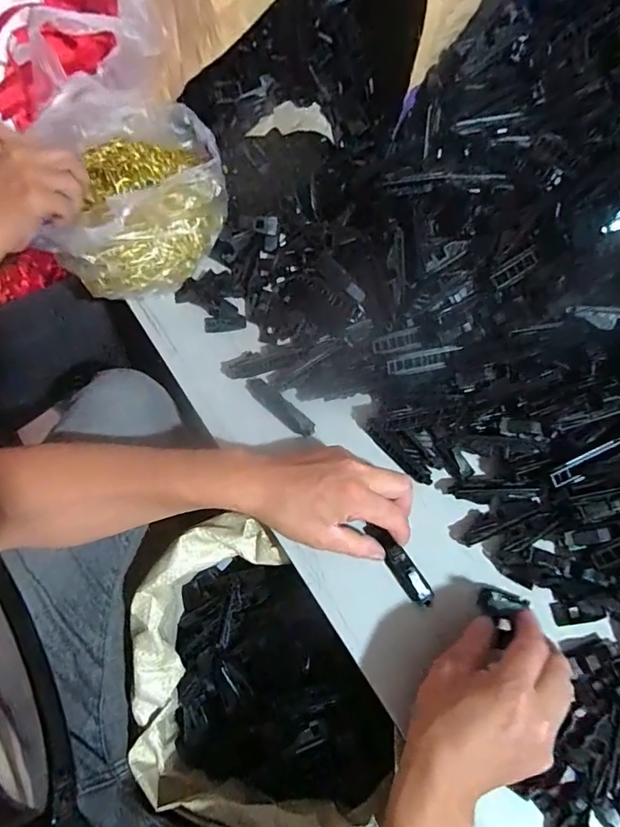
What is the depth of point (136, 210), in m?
0.447
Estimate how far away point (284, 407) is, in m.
0.475
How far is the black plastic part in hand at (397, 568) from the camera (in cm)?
41.9
